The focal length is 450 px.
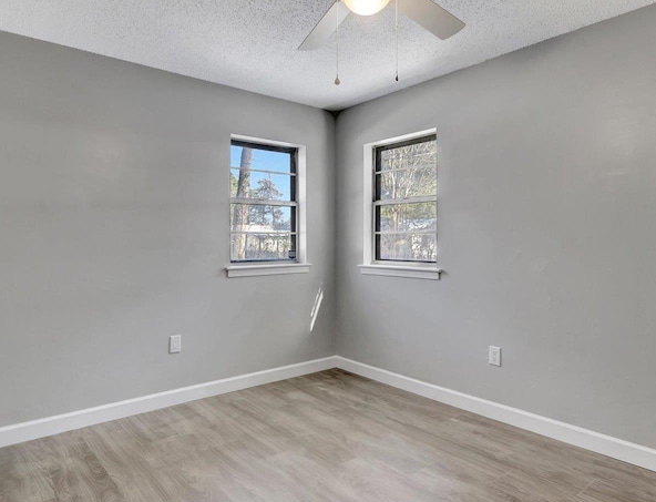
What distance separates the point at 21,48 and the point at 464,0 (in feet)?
8.21

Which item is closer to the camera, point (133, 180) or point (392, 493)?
point (392, 493)

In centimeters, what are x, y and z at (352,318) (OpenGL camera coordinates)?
(22, -61, -406)

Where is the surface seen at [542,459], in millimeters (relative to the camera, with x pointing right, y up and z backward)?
(1135, -1103, -2427)

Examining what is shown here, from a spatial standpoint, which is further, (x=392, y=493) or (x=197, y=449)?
(x=197, y=449)

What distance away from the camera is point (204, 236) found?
3.34 m

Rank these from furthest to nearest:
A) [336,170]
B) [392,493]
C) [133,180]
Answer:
[336,170]
[133,180]
[392,493]

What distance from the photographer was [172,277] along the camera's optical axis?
125 inches

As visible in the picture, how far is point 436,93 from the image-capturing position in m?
3.33

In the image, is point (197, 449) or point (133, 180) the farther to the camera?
point (133, 180)

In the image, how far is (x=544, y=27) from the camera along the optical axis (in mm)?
2527

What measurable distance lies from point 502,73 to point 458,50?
0.35 metres

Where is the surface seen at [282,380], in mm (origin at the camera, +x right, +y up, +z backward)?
(-386, -1084, -3772)

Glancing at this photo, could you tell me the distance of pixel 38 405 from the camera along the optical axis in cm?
265

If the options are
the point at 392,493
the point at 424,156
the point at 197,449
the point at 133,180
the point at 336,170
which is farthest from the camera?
the point at 336,170

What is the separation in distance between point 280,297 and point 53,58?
2311 millimetres

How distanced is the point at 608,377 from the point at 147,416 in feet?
9.19

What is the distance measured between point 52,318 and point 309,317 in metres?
2.01

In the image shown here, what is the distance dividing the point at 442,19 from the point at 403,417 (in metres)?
2.36

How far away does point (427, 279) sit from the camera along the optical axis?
11.2ft

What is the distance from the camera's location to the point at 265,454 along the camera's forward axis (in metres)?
2.47

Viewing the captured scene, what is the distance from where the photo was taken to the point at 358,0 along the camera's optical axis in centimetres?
154

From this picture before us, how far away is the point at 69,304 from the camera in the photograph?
2.75 m
